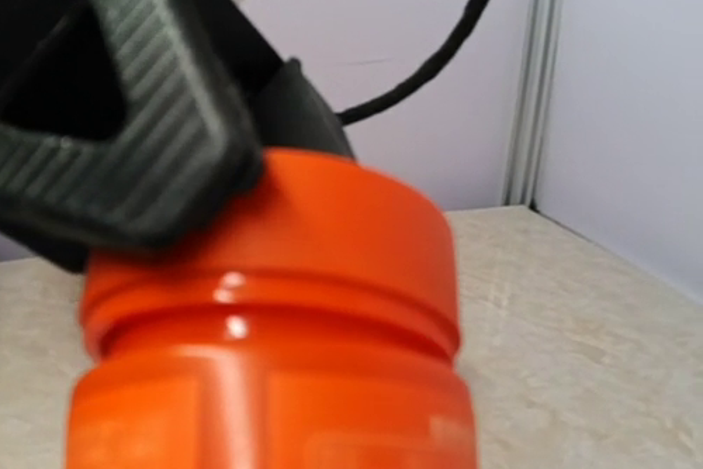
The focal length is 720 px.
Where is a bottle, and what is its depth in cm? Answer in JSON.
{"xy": [272, 438], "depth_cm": 6.4}
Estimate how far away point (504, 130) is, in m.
0.918
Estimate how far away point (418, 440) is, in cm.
6.9
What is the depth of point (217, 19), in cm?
13.9
